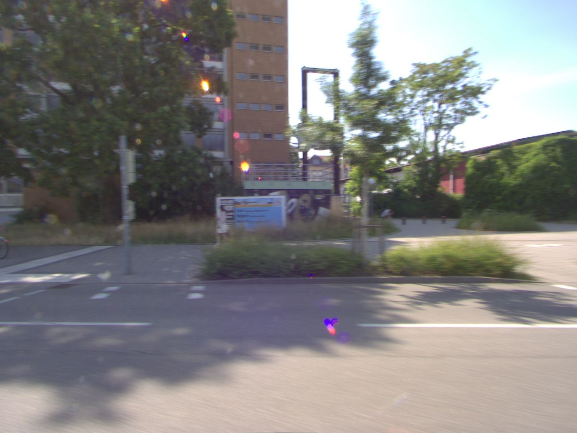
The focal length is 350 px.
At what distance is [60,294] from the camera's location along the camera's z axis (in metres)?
6.97

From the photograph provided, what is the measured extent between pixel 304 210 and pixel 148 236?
783 cm

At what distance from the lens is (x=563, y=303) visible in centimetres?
611

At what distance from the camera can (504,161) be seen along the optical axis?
30206mm

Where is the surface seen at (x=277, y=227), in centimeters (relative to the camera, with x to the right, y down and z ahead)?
(-51, 50, 1628)

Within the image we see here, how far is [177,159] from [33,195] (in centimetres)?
1839

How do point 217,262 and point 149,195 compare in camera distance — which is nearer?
point 217,262

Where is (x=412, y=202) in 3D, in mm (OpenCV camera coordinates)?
(14064, -1450, 40432)

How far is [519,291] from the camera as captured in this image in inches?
276

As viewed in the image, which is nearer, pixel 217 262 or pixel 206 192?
pixel 217 262

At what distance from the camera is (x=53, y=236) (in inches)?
642

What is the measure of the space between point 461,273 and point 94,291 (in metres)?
8.15

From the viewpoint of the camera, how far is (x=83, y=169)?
52.8ft

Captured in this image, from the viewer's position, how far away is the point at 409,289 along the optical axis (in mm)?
7277

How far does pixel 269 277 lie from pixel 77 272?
555cm

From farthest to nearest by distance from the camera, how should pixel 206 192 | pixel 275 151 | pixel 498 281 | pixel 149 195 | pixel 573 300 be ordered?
pixel 275 151
pixel 206 192
pixel 149 195
pixel 498 281
pixel 573 300

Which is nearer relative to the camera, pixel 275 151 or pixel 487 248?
pixel 487 248

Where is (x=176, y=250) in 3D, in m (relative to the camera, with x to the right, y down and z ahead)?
(-4.19, 1.22, 13.13)

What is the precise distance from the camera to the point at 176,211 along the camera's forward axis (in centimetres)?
2420

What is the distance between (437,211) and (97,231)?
34775 mm

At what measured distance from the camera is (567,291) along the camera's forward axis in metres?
7.06

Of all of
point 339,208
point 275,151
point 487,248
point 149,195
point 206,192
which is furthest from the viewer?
point 275,151

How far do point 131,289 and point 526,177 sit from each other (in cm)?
2983
